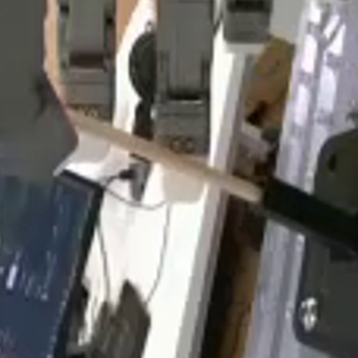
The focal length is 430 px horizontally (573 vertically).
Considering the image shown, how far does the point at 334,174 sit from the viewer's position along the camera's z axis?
0.650 feet

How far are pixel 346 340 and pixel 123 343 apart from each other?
0.572 meters

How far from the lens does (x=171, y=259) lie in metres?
0.630

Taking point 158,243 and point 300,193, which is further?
point 158,243

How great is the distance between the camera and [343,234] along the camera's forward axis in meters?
0.174

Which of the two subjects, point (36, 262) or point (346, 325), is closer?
point (346, 325)

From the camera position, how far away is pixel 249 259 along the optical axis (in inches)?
74.34

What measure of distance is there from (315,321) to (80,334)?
3.316ft

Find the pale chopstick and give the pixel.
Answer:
(205, 174)

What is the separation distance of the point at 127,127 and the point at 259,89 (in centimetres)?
120.2

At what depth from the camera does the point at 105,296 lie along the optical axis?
977mm

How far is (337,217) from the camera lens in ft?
0.572

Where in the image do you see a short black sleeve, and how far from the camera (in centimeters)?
(318, 221), 17.3 centimeters

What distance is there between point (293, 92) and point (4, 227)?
0.711 metres

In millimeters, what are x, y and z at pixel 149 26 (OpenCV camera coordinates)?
(-71, -274, 1006)

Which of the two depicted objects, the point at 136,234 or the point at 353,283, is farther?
the point at 136,234

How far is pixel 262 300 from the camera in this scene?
24.8cm

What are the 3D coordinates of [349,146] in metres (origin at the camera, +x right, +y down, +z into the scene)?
(0.075, -0.011, 0.191)

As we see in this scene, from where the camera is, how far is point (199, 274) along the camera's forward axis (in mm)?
547
